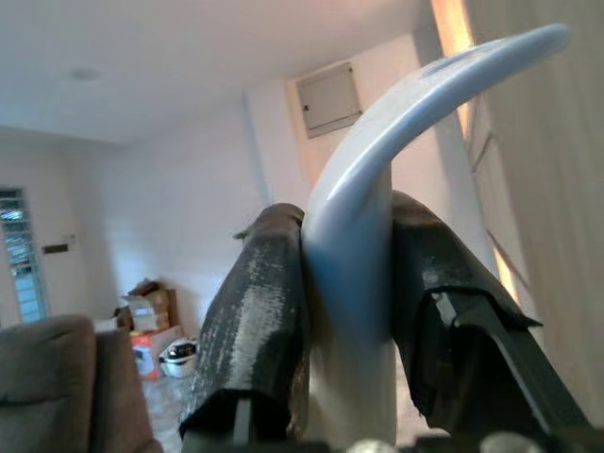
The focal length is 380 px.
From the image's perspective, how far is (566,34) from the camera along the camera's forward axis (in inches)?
2.37

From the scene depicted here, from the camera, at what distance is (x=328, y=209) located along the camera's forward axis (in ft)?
0.22

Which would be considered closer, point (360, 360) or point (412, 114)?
point (412, 114)

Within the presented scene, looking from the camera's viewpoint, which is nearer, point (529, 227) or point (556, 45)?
point (556, 45)

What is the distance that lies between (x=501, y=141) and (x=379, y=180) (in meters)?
0.85

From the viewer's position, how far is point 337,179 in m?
0.07

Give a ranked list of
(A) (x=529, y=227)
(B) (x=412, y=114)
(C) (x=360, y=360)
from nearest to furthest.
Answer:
(B) (x=412, y=114)
(C) (x=360, y=360)
(A) (x=529, y=227)

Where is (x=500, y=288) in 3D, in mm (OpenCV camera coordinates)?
(33, 11, 64)

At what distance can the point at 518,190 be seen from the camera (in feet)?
2.52

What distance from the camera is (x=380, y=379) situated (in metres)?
0.08

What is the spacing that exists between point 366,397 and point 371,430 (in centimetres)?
1.0

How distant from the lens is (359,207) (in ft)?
0.22

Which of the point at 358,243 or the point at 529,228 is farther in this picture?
the point at 529,228

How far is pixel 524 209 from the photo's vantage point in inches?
29.92

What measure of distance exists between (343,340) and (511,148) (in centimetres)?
83.6

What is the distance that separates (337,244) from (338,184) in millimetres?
11

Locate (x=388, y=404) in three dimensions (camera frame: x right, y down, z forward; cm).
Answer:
(2.0, 4.1, 8.7)

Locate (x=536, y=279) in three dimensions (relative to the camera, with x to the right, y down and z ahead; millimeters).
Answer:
(468, 115, 763)

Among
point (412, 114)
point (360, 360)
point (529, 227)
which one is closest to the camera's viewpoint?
point (412, 114)

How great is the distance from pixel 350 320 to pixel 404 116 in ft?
0.13

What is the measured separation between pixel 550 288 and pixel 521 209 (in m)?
0.17

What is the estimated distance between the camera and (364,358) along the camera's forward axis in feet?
0.26

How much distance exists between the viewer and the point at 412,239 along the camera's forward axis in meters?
0.07
